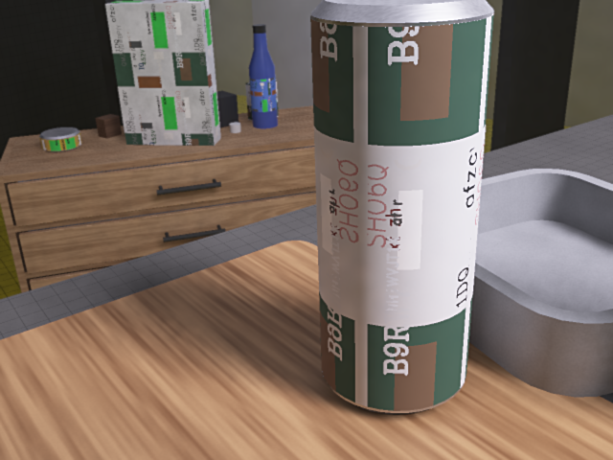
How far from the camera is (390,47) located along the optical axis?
178 mm

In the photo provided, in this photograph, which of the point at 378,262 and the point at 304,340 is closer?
the point at 378,262

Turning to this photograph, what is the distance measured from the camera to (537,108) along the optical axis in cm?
224.5

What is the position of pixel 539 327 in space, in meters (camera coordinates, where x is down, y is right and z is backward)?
(0.033, 0.080, -0.233)

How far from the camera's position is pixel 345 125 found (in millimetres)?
192

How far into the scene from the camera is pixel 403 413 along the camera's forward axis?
0.228 m

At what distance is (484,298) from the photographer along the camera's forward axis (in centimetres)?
25.5

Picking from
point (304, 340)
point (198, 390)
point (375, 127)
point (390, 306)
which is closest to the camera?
point (375, 127)

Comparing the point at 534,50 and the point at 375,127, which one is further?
the point at 534,50

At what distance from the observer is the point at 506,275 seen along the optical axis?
313mm

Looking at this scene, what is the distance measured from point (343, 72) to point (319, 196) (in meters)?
0.044

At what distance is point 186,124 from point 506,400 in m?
1.300

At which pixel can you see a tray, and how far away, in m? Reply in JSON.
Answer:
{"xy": [553, 264], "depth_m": 0.321}

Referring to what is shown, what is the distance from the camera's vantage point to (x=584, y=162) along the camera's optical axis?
0.462 m

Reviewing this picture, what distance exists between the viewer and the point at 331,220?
210mm

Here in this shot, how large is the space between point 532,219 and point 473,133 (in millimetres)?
190

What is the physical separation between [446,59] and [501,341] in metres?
0.117

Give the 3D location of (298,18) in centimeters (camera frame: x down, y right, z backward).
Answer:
(-57.3, -2.2, -183.1)
